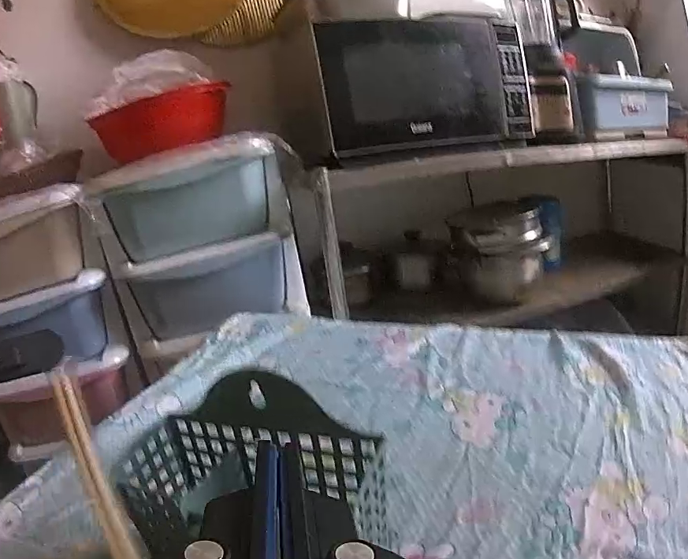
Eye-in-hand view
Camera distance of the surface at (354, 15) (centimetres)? approximately 79.3 cm
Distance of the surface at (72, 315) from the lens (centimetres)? approximately 78.5 cm
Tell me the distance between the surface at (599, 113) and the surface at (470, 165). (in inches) approximately 19.5 in
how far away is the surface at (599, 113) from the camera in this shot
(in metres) approximately 1.065 m
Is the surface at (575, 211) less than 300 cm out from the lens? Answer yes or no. yes
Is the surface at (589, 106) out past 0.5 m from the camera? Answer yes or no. yes
